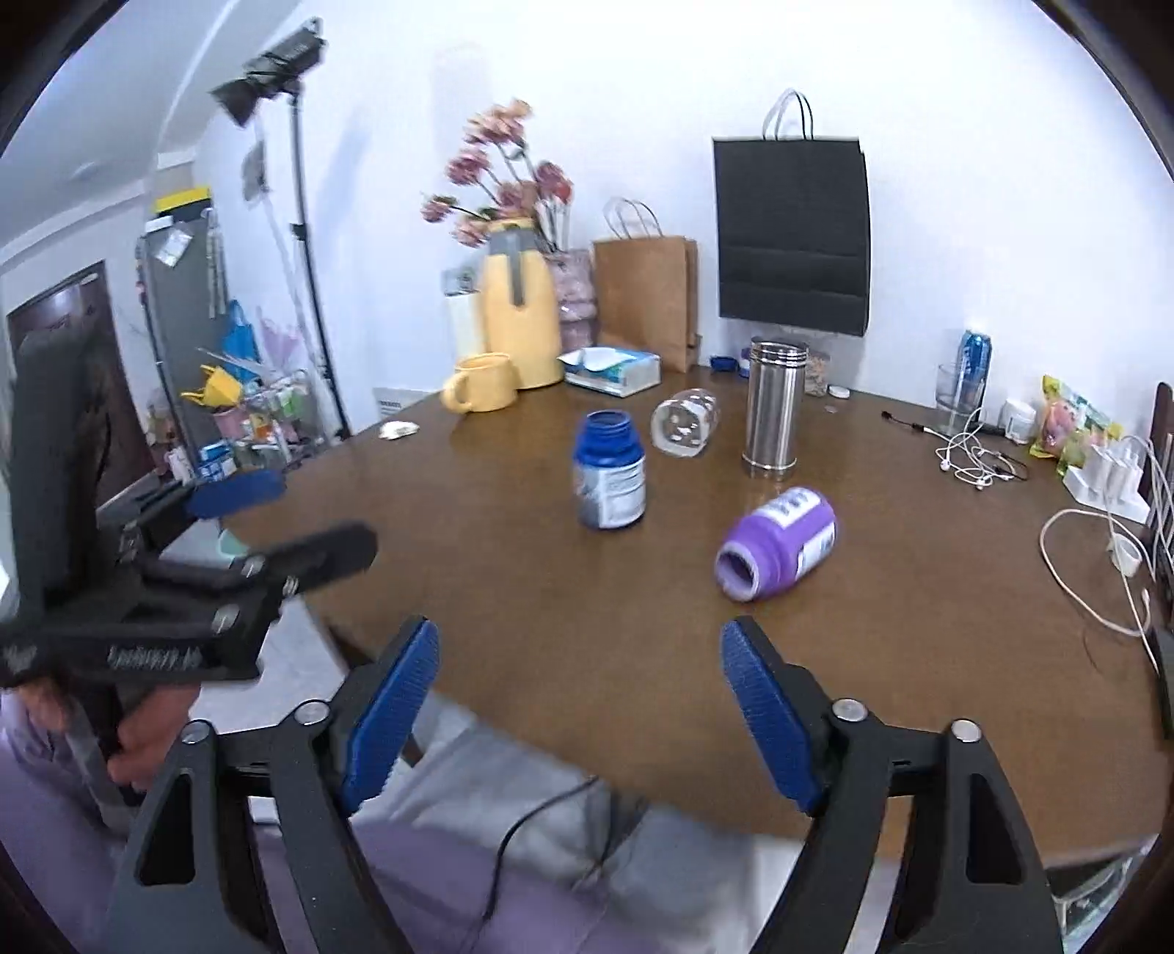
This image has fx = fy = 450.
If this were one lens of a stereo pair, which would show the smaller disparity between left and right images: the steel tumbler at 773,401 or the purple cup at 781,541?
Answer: the steel tumbler
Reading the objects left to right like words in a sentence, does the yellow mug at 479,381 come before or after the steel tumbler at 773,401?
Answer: before
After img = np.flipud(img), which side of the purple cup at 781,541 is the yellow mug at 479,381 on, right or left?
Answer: left
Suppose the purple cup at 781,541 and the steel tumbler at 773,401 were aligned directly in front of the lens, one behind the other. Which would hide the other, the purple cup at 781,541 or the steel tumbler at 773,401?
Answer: the purple cup
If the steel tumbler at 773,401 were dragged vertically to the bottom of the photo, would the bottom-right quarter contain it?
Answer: yes
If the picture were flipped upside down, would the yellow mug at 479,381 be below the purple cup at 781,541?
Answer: yes
